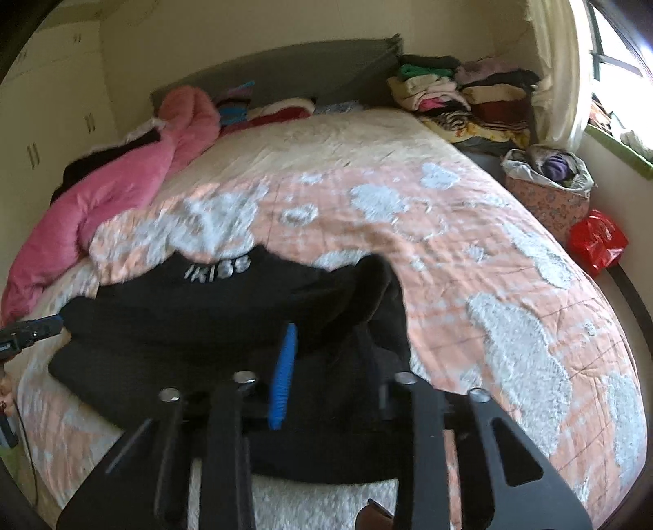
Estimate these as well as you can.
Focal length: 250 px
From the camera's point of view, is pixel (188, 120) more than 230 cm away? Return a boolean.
False
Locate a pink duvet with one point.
(123, 179)
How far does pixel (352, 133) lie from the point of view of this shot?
From where the picture was taken, pixel (352, 133) is about 86.3 cm away.
